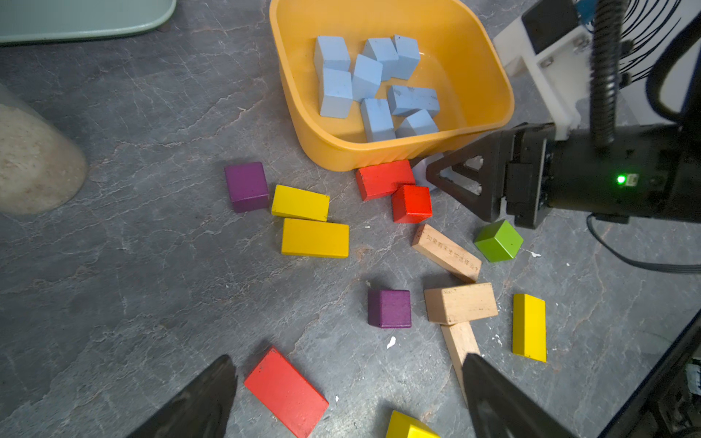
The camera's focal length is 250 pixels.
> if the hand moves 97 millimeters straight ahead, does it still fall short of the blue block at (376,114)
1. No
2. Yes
2
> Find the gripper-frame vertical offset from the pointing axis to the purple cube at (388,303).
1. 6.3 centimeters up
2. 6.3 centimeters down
2
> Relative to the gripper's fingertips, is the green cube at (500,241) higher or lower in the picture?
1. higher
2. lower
1
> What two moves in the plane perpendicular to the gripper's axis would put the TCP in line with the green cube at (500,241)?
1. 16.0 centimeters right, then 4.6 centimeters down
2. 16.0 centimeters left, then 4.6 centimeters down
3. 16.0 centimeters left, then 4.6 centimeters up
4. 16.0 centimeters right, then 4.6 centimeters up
1
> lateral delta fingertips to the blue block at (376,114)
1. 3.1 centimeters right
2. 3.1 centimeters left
1
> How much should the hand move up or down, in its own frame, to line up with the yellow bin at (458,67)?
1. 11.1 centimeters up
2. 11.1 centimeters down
1
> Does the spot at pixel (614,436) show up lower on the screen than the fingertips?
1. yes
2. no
1
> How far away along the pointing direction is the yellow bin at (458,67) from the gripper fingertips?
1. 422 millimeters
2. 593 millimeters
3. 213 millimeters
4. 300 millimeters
4
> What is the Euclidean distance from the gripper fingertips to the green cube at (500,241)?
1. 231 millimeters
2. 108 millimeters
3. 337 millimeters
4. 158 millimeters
1
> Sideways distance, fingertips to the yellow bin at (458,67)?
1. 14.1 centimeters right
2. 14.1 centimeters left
1
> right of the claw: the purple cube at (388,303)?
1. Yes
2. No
1
